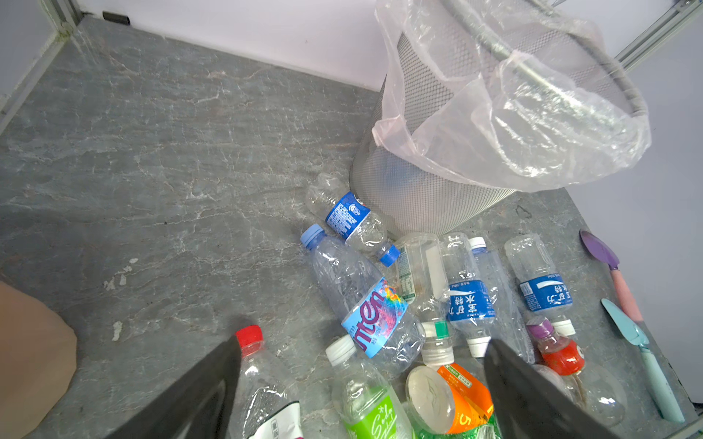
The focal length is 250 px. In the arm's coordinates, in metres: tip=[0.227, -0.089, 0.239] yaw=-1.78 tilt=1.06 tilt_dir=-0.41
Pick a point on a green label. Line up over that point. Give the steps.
Green label: pixel (379, 421)
Where the gripper would land: (282, 374)
Error right in the picture ≈ 0.091 m
Error up in the picture ≈ -0.038 m
Picture right, in the arm's axes = (cos(yaw), sin(yaw)) = (cos(-1.78), sin(-1.78)) = (-0.208, -0.978)
Picture up, in the arm's axes = (-sin(yaw), cos(yaw)) = (0.978, -0.208)
Move = error right × picture right + error up × picture up = 0.091 × (-0.208, -0.978) + (-0.038) × (0.978, -0.208) = (-0.056, -0.081) m
Target = tip + move = (0.227, -0.089) + (-0.056, -0.081) = (0.171, -0.170) m
Length of the move = √((-0.056)² + (-0.081)²) = 0.098 m
Already lined up (within 0.02 m)? 0.098 ≥ 0.02, so no
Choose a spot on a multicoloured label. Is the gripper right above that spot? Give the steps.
Multicoloured label: pixel (369, 323)
Where the gripper would land: (282, 374)
Error right in the picture ≈ 0.085 m
Error up in the picture ≈ 0.047 m
Picture right, in the arm's axes = (cos(yaw), sin(yaw)) = (cos(-1.78), sin(-1.78)) = (-0.208, -0.978)
Picture up, in the arm's axes = (-sin(yaw), cos(yaw)) = (0.978, -0.208)
Move = error right × picture right + error up × picture up = 0.085 × (-0.208, -0.978) + 0.047 × (0.978, -0.208) = (0.028, -0.093) m
Target = tip + move = (0.227, -0.089) + (0.028, -0.093) = (0.255, -0.182) m
Length of the move = √(0.028² + (-0.093)²) = 0.097 m
Lined up (within 0.02 m)? 0.097 ≥ 0.02, so no
